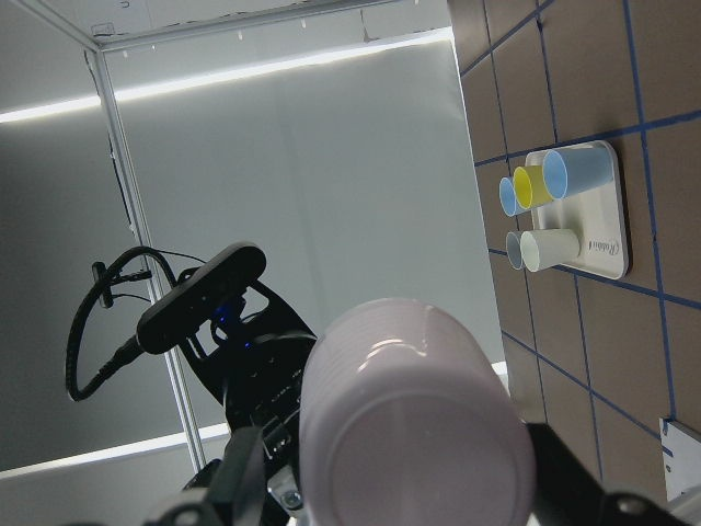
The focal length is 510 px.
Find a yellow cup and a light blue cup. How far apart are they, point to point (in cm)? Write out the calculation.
Yellow cup: at (529, 183), depth ≈ 88.7 cm
Light blue cup: at (573, 170), depth ≈ 74.8 cm
Gap across the image ≈ 1.6 cm
Depth gap = 88.7 − 74.8 = 13.9 cm
Distance = √(gap across the image² + depth gap²) = √(1.6² + 13.9²) = 14.0 cm
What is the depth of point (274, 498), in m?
0.204
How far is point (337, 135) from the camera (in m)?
2.148
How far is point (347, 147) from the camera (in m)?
2.158
